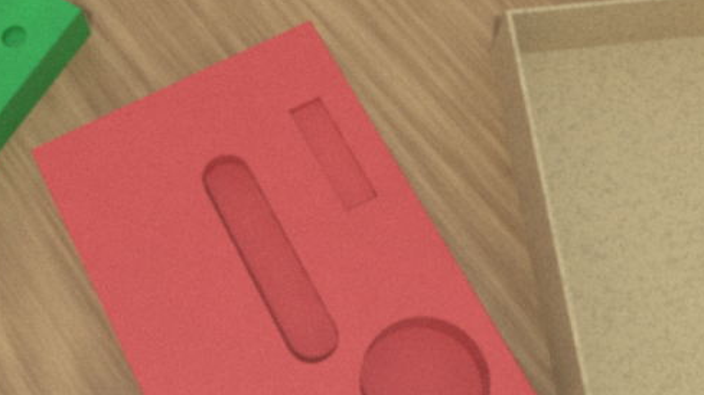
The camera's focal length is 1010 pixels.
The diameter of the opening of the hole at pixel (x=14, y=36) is 0.009 m.
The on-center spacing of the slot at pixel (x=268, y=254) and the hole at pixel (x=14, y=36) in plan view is 0.126 m.
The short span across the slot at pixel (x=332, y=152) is 0.012 m.
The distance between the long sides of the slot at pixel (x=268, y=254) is 0.017 m.
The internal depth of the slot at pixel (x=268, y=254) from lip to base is 0.009 m.
